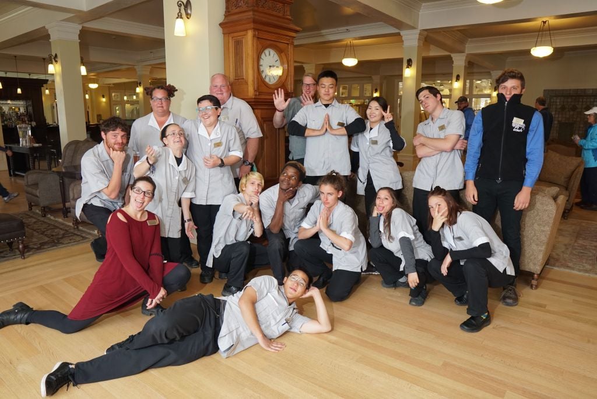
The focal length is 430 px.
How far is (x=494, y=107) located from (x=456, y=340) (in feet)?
5.34

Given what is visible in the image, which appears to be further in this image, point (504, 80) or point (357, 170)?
point (357, 170)

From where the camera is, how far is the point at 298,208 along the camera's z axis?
11.2ft

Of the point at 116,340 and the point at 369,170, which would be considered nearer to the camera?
the point at 116,340

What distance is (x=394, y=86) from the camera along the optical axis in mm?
16609

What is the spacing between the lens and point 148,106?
43.8ft

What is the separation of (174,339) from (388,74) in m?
15.2

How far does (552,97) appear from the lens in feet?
42.5

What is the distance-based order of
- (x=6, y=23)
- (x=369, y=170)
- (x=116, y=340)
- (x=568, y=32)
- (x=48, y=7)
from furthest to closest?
(x=568, y=32)
(x=6, y=23)
(x=48, y=7)
(x=369, y=170)
(x=116, y=340)

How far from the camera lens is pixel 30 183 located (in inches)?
226

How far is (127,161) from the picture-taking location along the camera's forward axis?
3545mm

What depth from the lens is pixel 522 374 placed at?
7.46 ft

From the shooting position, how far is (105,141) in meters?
3.36

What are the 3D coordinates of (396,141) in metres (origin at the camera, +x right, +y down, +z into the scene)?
(0.78, -0.46, 3.43)

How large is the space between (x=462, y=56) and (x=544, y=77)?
416 centimetres

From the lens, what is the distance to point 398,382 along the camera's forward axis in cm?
220

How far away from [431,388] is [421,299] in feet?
3.26

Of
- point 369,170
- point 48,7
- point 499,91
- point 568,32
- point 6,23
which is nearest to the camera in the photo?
point 499,91

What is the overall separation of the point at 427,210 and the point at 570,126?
11.8m

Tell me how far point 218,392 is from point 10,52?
11.7m

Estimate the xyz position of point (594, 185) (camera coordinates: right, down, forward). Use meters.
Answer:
(4.25, -0.20, 6.20)

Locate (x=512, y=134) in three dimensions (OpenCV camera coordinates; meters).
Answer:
(1.47, -0.45, 2.98)

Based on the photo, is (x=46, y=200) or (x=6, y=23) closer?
(x=46, y=200)
